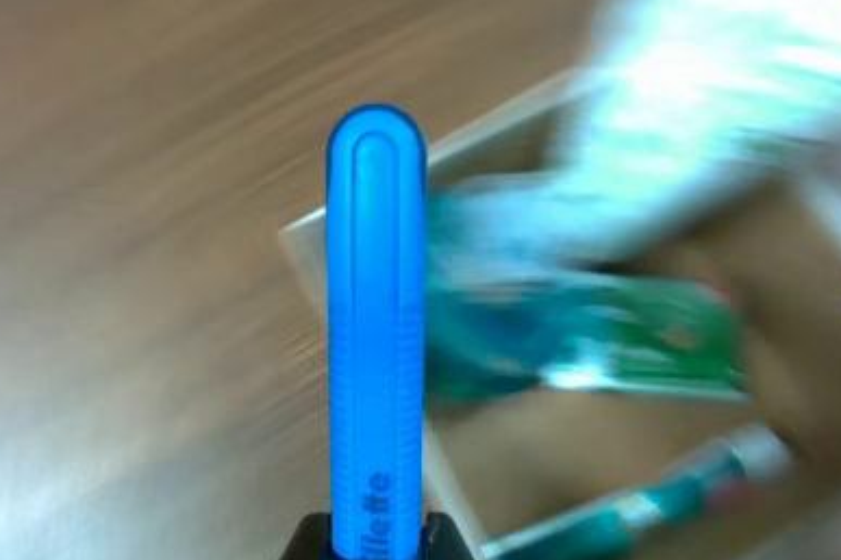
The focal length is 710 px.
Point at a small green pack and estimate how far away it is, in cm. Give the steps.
Location: (650, 331)
Edges: (564, 331), (739, 341)
Span in pixels = √((739 - 564)² + (341 - 331)²) = 175 px
True span ≈ 8.4 cm
Depth = focal length × true span / span in pixels = 710 × 8.4 / 175 = 34.1 cm
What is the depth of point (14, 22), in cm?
39.4
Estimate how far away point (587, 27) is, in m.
0.39
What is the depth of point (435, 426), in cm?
34.1
